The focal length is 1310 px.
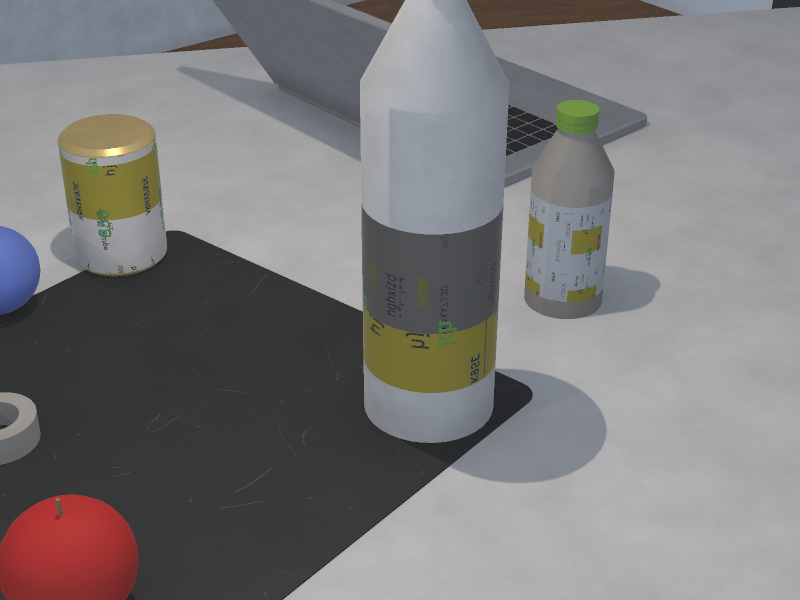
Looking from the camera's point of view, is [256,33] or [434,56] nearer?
[434,56]

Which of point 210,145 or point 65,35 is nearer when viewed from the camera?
point 210,145

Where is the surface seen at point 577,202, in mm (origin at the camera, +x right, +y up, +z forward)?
(127, 70, 936)

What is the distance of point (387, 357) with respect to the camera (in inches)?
32.81

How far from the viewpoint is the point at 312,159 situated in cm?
122.4

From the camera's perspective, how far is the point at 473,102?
0.740m

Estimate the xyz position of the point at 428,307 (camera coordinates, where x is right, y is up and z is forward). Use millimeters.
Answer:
(17, -5, 802)

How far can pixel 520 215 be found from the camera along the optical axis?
1130 mm

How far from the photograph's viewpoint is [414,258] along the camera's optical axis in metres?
0.786

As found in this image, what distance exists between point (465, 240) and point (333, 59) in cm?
44.1

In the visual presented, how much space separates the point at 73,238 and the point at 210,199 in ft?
0.507

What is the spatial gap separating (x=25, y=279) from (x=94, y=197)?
0.273 ft

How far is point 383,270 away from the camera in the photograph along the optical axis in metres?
0.802

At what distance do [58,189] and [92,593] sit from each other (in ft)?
1.861

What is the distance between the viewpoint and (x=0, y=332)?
96.8cm

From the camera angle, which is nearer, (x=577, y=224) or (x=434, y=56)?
(x=434, y=56)

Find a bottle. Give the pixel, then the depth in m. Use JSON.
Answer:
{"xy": [569, 217], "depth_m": 0.943}

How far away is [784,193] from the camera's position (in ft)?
3.829
